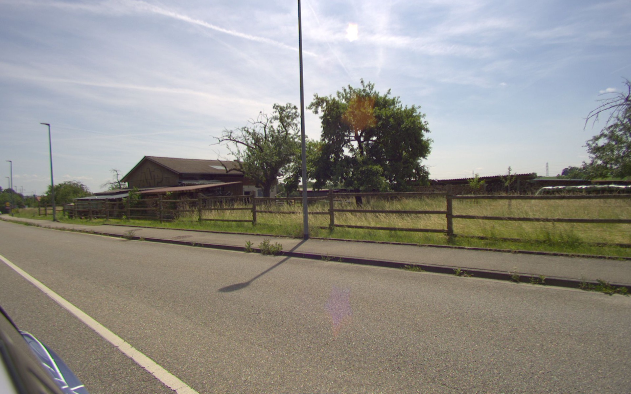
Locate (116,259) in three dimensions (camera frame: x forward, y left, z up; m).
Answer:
(8.98, 5.33, -1.68)

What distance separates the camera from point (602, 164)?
19025 millimetres

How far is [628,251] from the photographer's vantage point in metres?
6.52

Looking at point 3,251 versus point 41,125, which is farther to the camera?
point 41,125

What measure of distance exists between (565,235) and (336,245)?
530 cm

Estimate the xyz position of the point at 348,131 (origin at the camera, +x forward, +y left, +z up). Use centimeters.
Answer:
(1997, -229, 380)

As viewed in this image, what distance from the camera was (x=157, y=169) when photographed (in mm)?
38134

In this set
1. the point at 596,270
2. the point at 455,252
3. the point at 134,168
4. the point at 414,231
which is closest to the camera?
the point at 596,270

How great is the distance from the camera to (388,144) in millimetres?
21595

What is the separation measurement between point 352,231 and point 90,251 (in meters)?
8.55

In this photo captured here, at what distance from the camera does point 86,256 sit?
962 centimetres

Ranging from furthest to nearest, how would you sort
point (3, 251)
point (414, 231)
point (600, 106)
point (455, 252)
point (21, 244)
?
point (600, 106)
point (21, 244)
point (3, 251)
point (414, 231)
point (455, 252)

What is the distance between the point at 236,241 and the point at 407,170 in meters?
11.2

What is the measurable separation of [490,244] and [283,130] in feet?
67.4

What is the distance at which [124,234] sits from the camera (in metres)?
15.1

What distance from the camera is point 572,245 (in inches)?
280

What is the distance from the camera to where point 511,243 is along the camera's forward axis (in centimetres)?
793

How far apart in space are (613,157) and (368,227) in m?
16.9

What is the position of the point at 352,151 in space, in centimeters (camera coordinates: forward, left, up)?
(2190, -277, 292)

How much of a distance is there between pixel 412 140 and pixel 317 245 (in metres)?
11.6

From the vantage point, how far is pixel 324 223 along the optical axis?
1211cm

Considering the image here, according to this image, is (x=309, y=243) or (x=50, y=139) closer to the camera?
(x=309, y=243)

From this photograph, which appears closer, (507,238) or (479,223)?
(507,238)
